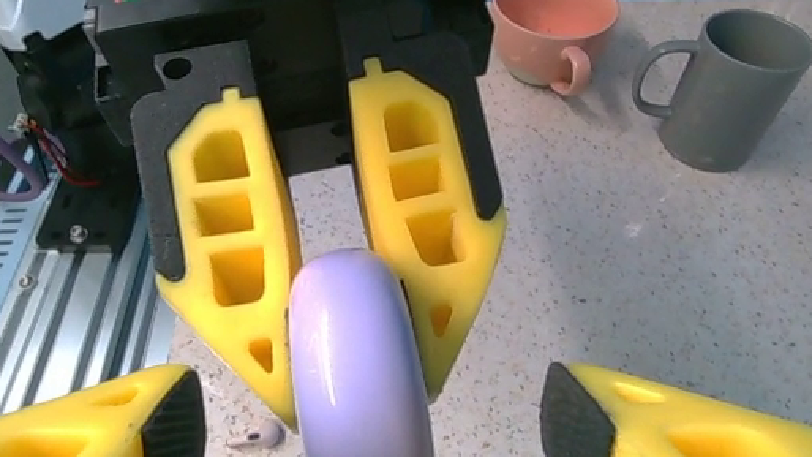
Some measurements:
From the end effector fingertips to the case located at <362, 397> it is 0.3 centimeters.
